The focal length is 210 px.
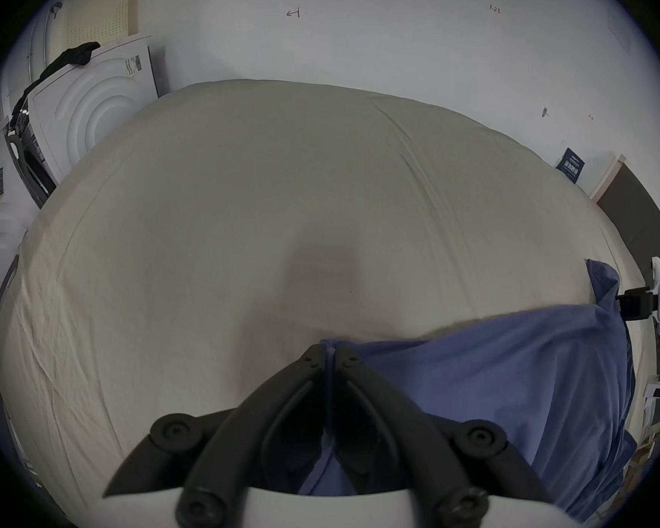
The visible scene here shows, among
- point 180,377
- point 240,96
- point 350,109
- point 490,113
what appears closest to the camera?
point 180,377

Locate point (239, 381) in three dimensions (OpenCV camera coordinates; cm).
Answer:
(-5.3, 6.9, 10.5)

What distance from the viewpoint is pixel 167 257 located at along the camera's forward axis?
0.143 meters

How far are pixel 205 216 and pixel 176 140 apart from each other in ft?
0.760

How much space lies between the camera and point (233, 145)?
238mm

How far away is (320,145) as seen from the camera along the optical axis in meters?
0.245

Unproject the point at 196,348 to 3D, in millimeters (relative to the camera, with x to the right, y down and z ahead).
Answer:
(-84, 54, 112)

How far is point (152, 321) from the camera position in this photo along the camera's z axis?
0.380ft

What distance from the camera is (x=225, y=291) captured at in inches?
5.28

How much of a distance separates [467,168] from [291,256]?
0.296m

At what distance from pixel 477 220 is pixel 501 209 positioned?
70 millimetres

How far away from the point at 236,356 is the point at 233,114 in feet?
1.335

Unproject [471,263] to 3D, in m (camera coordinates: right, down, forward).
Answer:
(0.124, 0.000, 0.162)

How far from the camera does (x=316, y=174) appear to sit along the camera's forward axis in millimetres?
209

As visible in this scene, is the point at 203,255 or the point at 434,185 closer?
the point at 203,255

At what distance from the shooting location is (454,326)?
13.2 centimetres

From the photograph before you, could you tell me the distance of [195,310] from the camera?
0.409ft

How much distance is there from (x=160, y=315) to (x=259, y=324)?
0.077m

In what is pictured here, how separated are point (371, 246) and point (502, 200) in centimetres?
23.1

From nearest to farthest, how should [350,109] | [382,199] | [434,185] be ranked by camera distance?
[382,199] < [434,185] < [350,109]

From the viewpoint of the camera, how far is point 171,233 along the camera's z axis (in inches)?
6.15

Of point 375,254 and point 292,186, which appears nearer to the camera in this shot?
point 375,254
